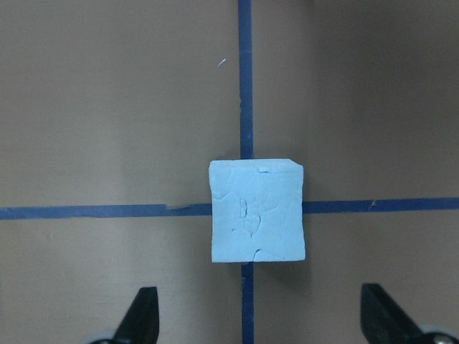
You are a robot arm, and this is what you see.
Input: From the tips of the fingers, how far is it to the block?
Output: Estimated at 0.063 m.
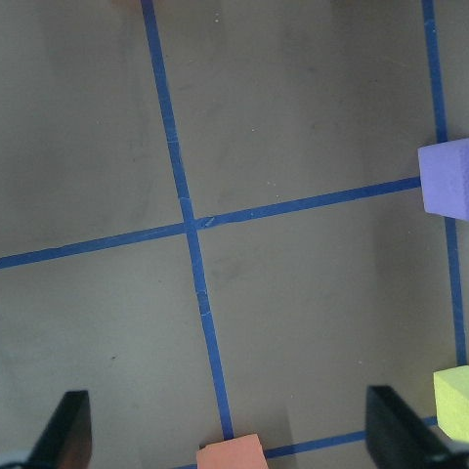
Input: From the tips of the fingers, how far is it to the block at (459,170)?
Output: Estimated at 0.295 m.
